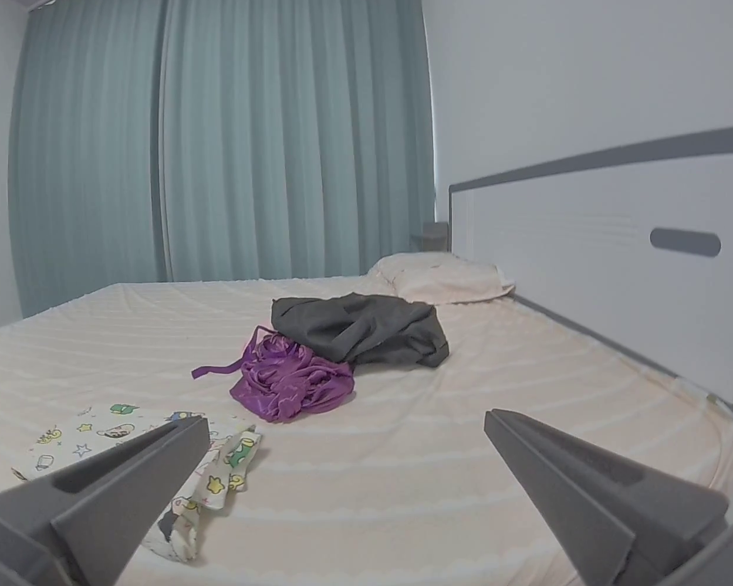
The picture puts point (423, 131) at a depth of 6 feet.
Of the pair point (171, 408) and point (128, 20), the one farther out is point (128, 20).
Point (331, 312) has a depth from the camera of 2 feet.
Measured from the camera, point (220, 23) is 5 feet away.
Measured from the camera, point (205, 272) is 6 feet away.
